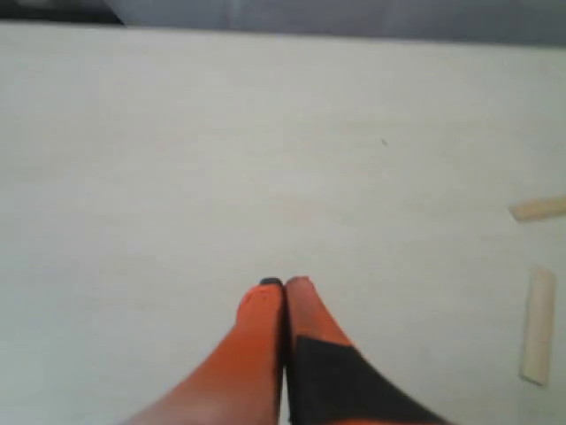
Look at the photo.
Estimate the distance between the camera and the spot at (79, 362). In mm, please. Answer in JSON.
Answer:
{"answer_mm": 307}
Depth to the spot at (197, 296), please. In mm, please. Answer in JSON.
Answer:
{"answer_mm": 347}
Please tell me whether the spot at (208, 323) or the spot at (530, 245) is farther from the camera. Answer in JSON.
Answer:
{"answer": "spot at (530, 245)"}
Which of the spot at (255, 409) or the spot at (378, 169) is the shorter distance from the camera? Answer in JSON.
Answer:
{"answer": "spot at (255, 409)"}
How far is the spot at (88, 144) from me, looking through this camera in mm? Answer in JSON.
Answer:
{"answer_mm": 422}
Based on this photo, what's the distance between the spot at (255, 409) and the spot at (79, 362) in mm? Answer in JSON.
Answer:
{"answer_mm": 295}
